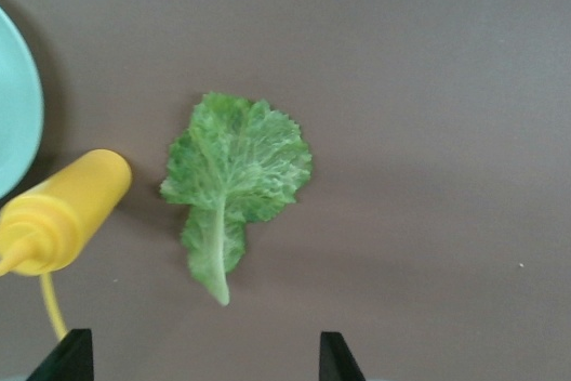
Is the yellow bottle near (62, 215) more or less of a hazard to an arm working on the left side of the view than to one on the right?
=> More.
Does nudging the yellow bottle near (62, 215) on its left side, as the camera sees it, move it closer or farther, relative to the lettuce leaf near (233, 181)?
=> Closer.
